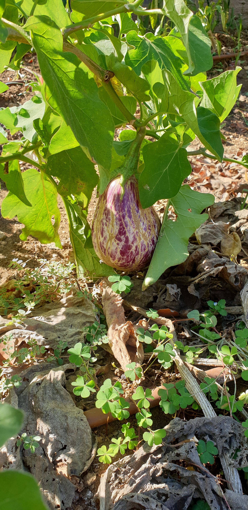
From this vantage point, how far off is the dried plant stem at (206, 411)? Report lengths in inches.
21.5 inches
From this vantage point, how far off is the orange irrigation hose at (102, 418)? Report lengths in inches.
21.9 inches
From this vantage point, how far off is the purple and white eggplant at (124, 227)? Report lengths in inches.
25.9 inches
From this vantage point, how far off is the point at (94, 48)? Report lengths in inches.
24.7 inches
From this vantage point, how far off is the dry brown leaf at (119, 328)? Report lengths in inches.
25.0 inches
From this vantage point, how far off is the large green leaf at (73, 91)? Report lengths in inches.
19.5 inches
